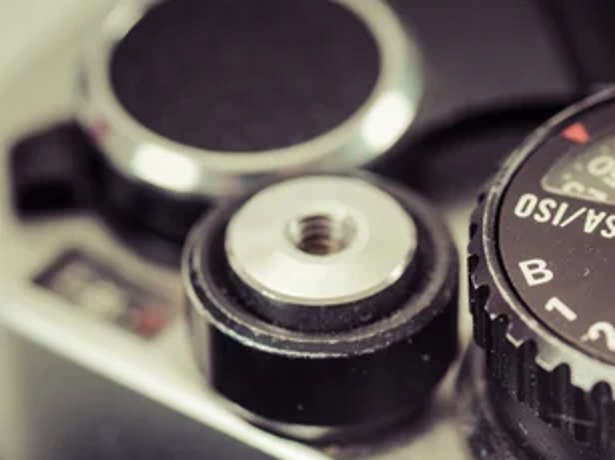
I need the width of the black dial located at 325,305. Give it in mm. It's about 13 mm across.
